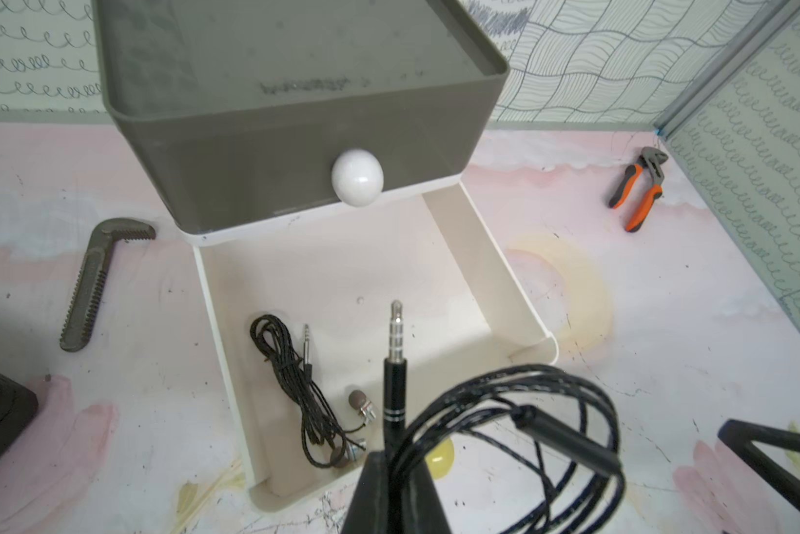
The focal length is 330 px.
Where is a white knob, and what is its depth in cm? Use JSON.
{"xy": [356, 172], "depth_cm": 17.1}
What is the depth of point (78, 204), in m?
0.335
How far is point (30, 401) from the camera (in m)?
0.243
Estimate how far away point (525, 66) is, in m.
0.478
